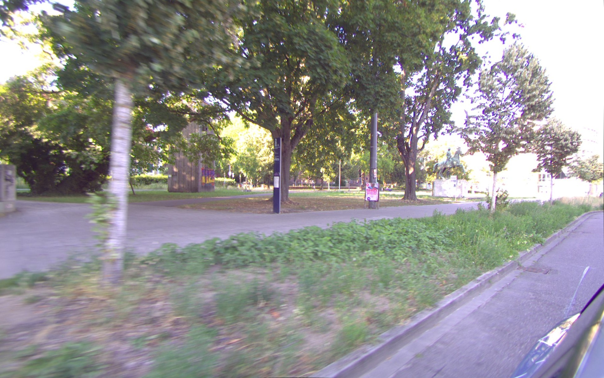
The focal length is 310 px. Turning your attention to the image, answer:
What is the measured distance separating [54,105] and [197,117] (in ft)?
27.2

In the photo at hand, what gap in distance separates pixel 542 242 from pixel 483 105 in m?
6.99

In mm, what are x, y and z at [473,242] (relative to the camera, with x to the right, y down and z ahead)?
(3960, 1224, 7027)

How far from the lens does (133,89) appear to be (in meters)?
3.75

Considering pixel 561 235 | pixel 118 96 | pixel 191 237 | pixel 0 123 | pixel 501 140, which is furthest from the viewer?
pixel 0 123

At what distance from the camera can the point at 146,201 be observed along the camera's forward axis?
592 inches

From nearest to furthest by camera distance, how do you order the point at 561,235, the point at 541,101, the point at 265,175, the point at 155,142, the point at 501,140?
the point at 561,235 < the point at 541,101 < the point at 501,140 < the point at 155,142 < the point at 265,175

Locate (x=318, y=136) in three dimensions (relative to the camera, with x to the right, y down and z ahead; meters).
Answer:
(1.53, -3.40, 22.84)

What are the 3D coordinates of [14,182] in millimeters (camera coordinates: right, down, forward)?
(-8998, -82, 9904)

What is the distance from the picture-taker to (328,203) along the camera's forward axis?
58.4 ft

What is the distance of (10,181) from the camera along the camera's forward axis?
32.1ft

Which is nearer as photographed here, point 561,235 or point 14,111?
point 561,235

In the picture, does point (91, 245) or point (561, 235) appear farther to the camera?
point (561, 235)

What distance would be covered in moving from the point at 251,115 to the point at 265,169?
36.3m

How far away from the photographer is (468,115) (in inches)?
582

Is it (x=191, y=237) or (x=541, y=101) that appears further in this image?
(x=541, y=101)

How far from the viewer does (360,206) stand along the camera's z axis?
15795mm

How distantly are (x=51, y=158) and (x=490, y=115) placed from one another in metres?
23.2

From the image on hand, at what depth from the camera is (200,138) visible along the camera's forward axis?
25595 millimetres

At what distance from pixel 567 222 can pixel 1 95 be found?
26.4m

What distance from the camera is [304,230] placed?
807 centimetres

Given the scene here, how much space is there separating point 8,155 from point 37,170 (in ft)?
6.56

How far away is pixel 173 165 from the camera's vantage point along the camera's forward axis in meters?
28.4
